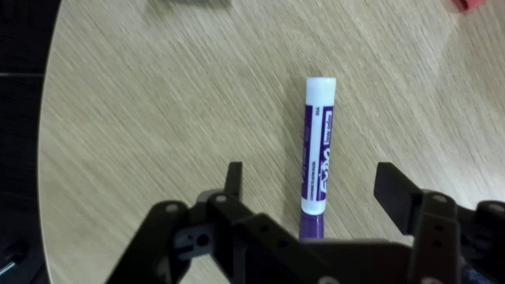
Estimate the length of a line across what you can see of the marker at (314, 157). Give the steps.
Physical span ~ 1.6 cm
Edges: (303, 157), (329, 159)
Span in the image = sqrt((329 - 303)**2 + (159 - 157)**2) = 26 px
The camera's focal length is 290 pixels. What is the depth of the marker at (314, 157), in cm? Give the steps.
Depth = focal length * physical span / span in the image = 290 * 1.6 / 26 = 17.8 cm
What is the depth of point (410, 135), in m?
0.201
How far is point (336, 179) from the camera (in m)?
0.208
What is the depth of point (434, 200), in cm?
11.7
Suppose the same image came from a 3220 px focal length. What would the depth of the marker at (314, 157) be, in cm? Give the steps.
Depth = focal length * physical span / span in the image = 3220 * 1.6 / 26 = 198.2 cm
